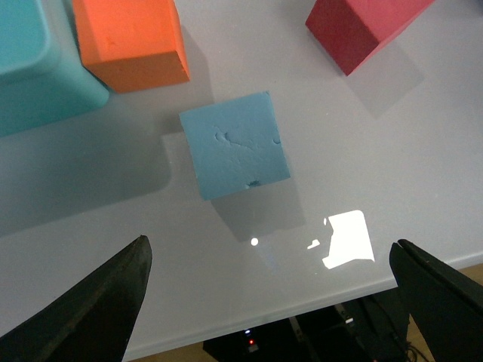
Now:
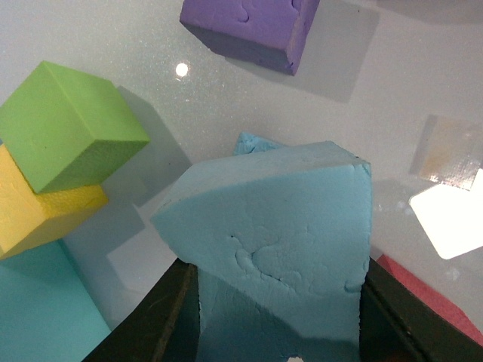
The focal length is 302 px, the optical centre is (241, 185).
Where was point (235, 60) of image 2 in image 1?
out of view
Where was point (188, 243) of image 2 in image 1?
moved
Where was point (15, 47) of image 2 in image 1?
out of view
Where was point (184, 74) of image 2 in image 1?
out of view
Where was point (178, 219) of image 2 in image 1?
moved
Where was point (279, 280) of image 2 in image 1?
moved
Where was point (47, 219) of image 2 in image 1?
out of view
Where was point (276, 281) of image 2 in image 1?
moved
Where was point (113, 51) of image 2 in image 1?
out of view
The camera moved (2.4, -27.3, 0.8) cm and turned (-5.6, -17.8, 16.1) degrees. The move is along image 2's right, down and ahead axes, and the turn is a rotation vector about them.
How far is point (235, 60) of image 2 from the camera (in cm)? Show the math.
Same point in image 1: out of view, so can't triangulate
Depth by eye ≈ 21.6 cm
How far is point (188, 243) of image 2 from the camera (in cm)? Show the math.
Same point in image 1: it moved, so can't triangulate
Depth by eye ≈ 8.2 cm
